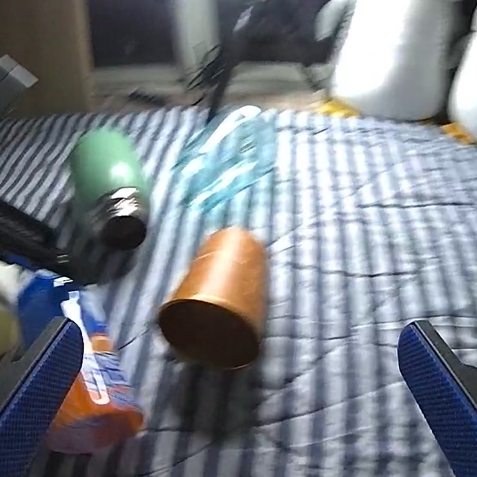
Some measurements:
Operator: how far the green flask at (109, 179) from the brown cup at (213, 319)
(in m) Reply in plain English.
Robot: From the green flask at (109, 179) to the brown cup at (213, 319) it is 0.157 m.
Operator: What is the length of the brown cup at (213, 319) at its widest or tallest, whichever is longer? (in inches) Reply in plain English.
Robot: Physically, the brown cup at (213, 319) is about 4.0 in in length.
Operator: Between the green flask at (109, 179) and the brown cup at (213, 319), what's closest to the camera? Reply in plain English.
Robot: Of the brown cup at (213, 319) and the green flask at (109, 179), the one nearer the lens is the brown cup.
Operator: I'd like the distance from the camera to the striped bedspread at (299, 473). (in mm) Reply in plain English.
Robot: From the lens, the striped bedspread at (299, 473) is about 211 mm away.
